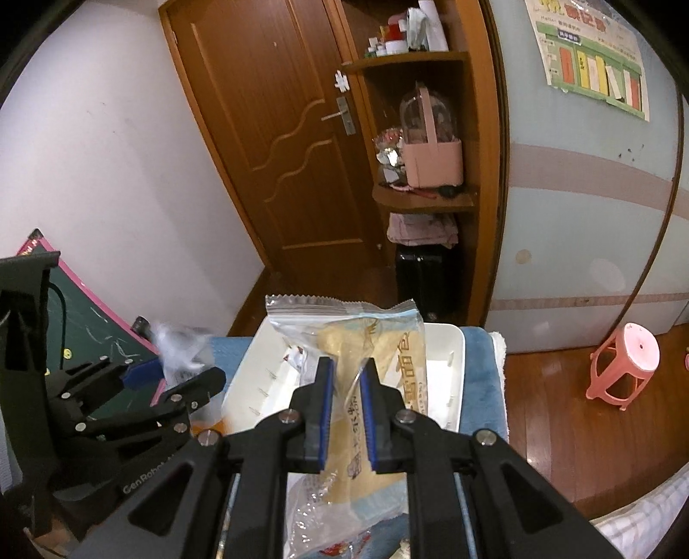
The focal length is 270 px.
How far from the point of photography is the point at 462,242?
0.848 meters

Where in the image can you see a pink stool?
(625, 366)

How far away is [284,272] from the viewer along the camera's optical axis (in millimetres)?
1755

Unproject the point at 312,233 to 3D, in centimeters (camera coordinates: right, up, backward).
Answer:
(-19.1, 35.9, -149.6)

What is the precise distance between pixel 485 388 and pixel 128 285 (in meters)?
1.167

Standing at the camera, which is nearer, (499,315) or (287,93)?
(499,315)

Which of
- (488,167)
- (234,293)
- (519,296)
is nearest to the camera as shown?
(488,167)

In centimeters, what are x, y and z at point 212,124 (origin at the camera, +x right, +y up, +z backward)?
(-70.2, 90.6, -104.6)

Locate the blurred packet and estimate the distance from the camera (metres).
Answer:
[185, 344], 0.145 metres

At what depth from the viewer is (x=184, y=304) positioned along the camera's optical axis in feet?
3.549

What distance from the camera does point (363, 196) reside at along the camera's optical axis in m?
1.264

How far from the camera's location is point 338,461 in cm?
10.6

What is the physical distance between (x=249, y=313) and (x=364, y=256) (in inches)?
30.73

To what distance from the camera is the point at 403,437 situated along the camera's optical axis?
0.073 m

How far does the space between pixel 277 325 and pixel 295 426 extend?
0.203 ft

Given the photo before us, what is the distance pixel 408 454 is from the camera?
0.217 ft

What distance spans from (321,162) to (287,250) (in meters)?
0.630

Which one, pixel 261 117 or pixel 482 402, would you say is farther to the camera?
pixel 261 117

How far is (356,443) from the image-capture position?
0.107m

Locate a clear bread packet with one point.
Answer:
(379,344)
